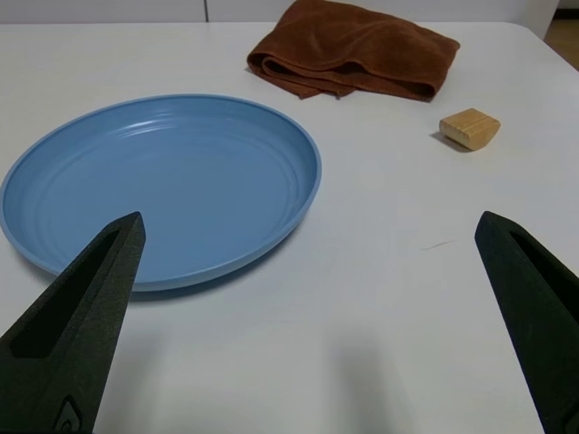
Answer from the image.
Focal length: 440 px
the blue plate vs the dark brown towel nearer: the blue plate
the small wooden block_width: 3.5 cm
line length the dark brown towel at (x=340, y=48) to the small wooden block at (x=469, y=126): 16.4 cm
